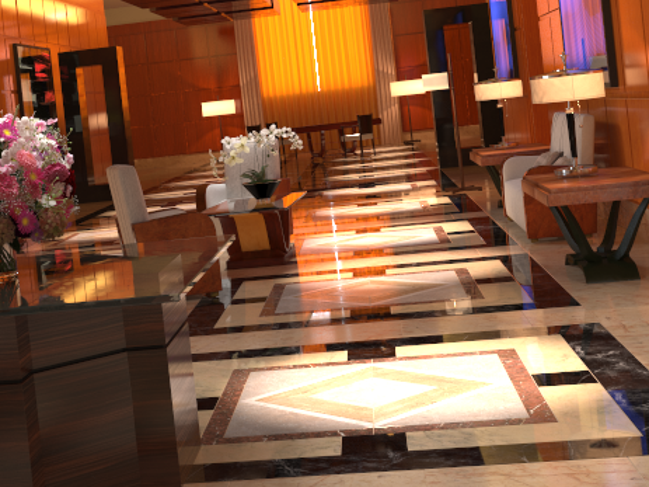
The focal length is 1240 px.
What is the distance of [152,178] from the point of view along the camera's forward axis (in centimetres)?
2581

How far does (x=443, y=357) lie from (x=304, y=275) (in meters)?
3.26

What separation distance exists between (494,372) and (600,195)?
2.20m

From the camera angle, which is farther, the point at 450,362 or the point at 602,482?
the point at 450,362

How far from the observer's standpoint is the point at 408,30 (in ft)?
102

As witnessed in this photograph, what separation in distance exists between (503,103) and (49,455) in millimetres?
13950

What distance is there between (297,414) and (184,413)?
2.62 feet

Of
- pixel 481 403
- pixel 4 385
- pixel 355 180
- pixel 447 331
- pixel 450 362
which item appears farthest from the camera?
pixel 355 180

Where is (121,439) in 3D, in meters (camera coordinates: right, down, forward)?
(-0.69, 0.67, 4.25)

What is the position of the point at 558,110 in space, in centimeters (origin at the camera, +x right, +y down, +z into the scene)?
(230, -133, 1257)

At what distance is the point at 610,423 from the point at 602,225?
19.9 ft

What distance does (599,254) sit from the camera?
8.13 meters

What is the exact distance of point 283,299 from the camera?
8.21 metres

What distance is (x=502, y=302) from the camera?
24.2 feet

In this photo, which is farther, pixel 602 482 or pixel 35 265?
pixel 35 265

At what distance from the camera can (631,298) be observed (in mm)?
7164

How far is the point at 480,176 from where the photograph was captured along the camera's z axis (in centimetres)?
1738

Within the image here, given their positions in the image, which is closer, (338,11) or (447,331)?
(447,331)

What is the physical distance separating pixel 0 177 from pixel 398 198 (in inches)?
433

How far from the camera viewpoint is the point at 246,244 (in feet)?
32.9

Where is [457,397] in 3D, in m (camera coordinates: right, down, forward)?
(0.53, 0.62, 5.26)

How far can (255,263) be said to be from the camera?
32.6 ft

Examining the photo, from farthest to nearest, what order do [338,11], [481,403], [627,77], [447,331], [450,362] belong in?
[338,11] > [627,77] > [447,331] > [450,362] > [481,403]
